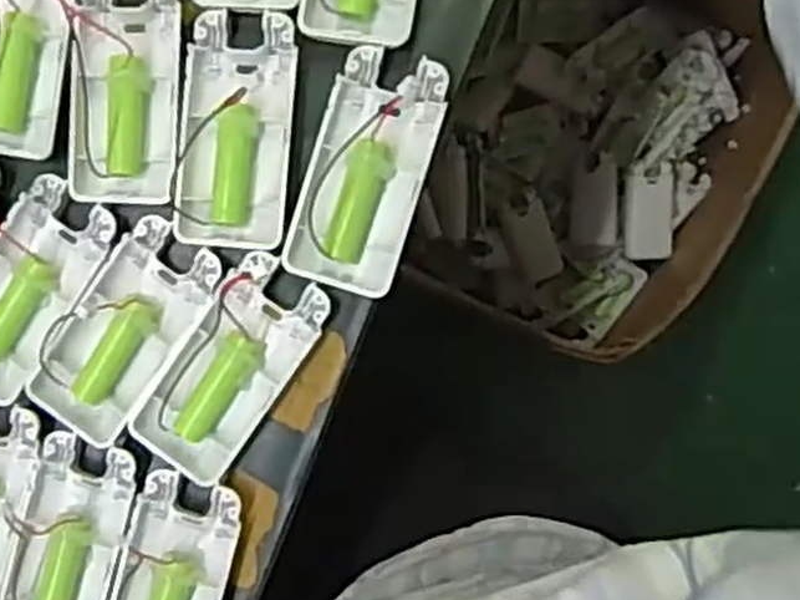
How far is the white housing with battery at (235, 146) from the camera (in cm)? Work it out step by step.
Opposite edges: (265, 14), (247, 250)
Actual size ≈ 9.9 cm
Size in pixels = √((265 − 247)² + (250 − 14)²) = 237 px
Focal length ≈ 960 px
Distance = focal length × actual size ÷ size in pixels = 960 × 9.9 ÷ 237 = 40.1 cm
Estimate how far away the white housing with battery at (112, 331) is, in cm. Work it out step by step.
Opposite edges: (208, 251), (78, 435)
Actual size ≈ 9.6 cm
Size in pixels = √((208 − 78)² + (435 − 251)²) = 225 px
Distance = focal length × actual size ÷ size in pixels = 960 × 9.6 ÷ 225 = 41.0 cm
